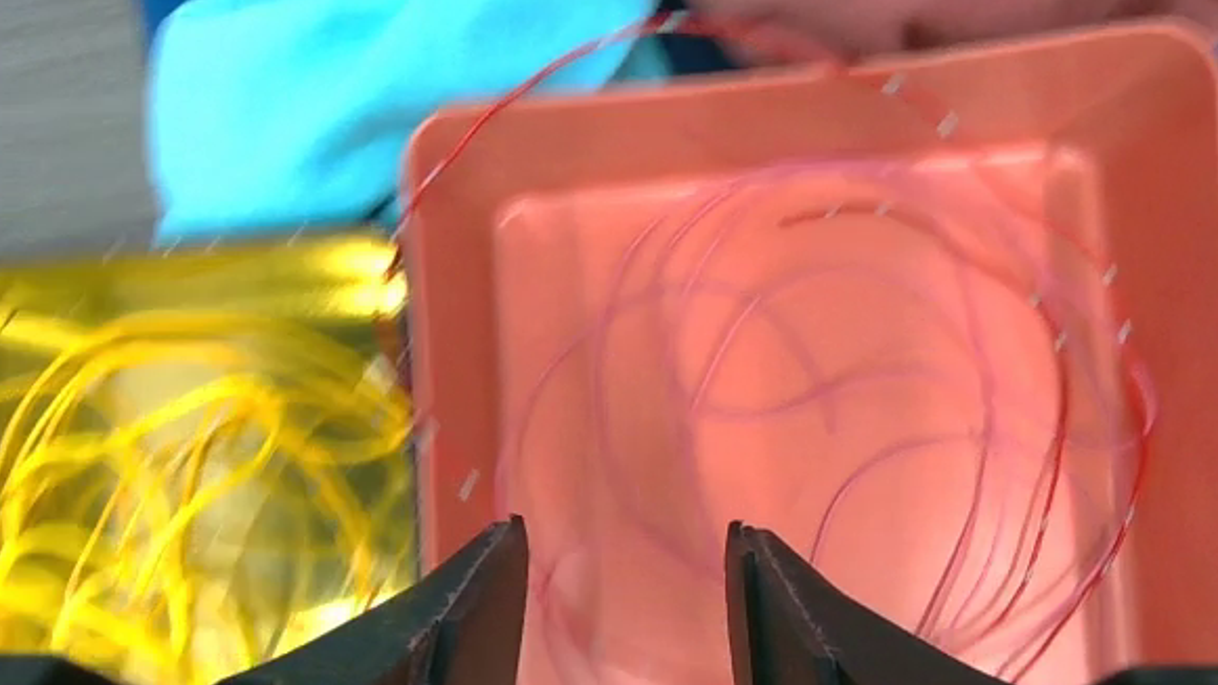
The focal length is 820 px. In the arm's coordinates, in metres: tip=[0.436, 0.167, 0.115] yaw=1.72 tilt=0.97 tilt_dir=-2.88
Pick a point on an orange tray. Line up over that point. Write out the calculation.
Orange tray: at (1103, 126)
Where the gripper would land: (682, 541)
Gap right in the image ~ 0.112 m
Gap up in the image ~ 0.108 m
Image right, in the arm's axes = (cos(yaw), sin(yaw)) = (cos(1.72), sin(1.72)) = (-0.149, 0.989)
Image up, in the arm's axes = (-sin(yaw), cos(yaw)) = (-0.989, -0.149)
Move = gap right * image right + gap up * image up = 0.112 * (-0.149, 0.989) + 0.108 * (-0.989, -0.149) = (-0.123, 0.095) m
Goal = tip + move = (0.436, 0.167) + (-0.123, 0.095) = (0.313, 0.262) m
Distance to move = sqrt((-0.123)**2 + 0.095**2) = 0.155 m
Lined up already (within 0.02 m)? 0.155 >= 0.02, so no
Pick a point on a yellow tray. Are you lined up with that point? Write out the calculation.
Yellow tray: at (319, 283)
Where the gripper would land: (682, 541)
Gap right in the image ~ -0.104 m
Gap up in the image ~ 0.074 m
Image right, in the arm's axes = (cos(yaw), sin(yaw)) = (cos(1.72), sin(1.72)) = (-0.149, 0.989)
Image up, in the arm's axes = (-sin(yaw), cos(yaw)) = (-0.989, -0.149)
Move = gap right * image right + gap up * image up = -0.104 * (-0.149, 0.989) + 0.074 * (-0.989, -0.149) = (-0.058, -0.114) m
Goal = tip + move = (0.436, 0.167) + (-0.058, -0.114) = (0.378, 0.053) m
Distance to move = sqrt((-0.058)**2 + (-0.114)**2) = 0.128 m
Lined up (within 0.02 m)? 0.128 >= 0.02, so no
